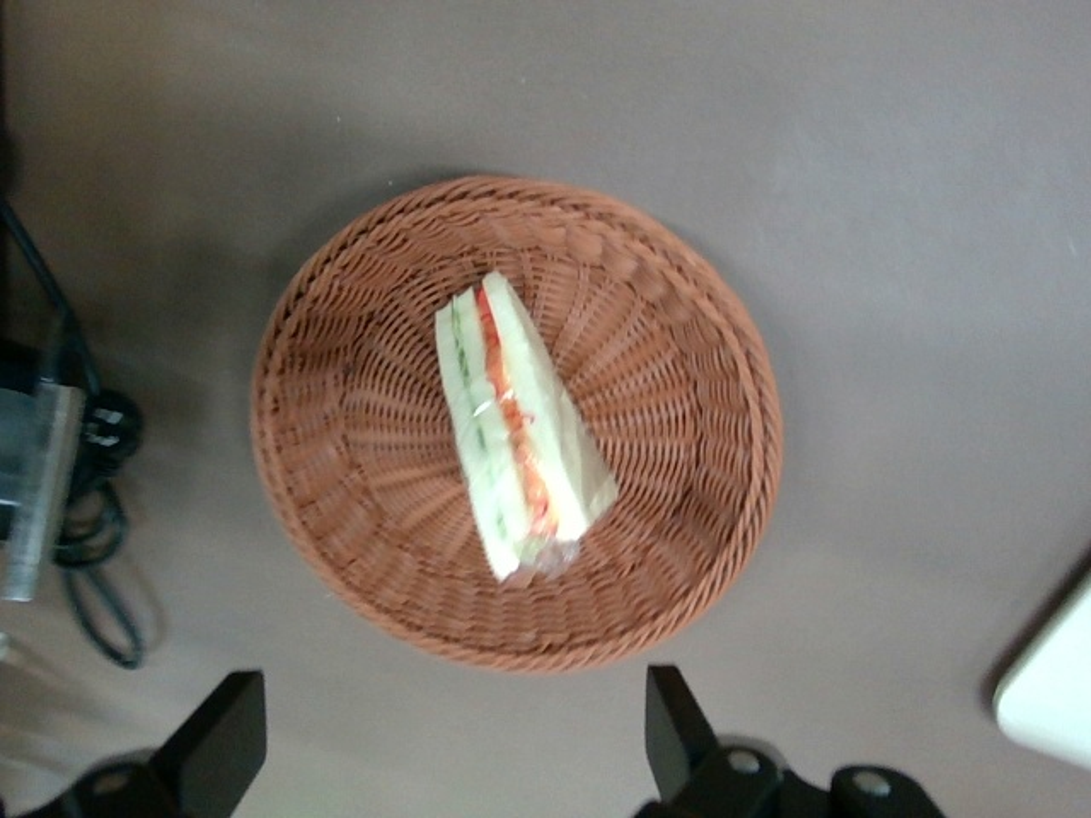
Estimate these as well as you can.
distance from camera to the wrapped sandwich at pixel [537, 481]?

It's 11.9 inches away.

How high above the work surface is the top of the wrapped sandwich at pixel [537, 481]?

Its top is 5.0 inches up.

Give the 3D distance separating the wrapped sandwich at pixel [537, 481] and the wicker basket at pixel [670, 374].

~4.8 inches

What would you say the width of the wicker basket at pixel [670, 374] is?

I'd put it at 11.3 inches.

